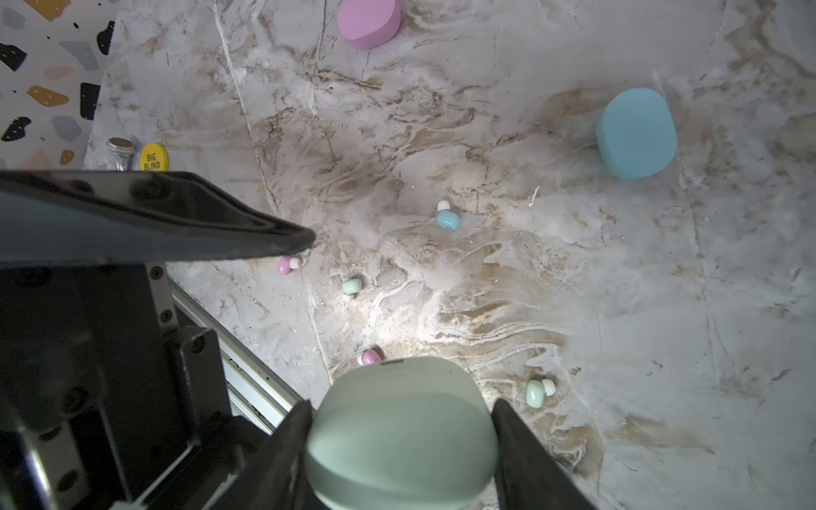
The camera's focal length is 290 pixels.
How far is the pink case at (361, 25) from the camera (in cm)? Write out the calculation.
Real size ≈ 6.0 cm
Opposite edges: (337, 25), (400, 25)
Size in pixels = 400 − 337 = 63 px
Distance = focal length × real size ÷ size in pixels = 290 × 6.0 ÷ 63 = 27.6 cm
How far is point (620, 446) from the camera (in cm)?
23.8
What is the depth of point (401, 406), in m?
0.083
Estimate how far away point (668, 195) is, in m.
0.219
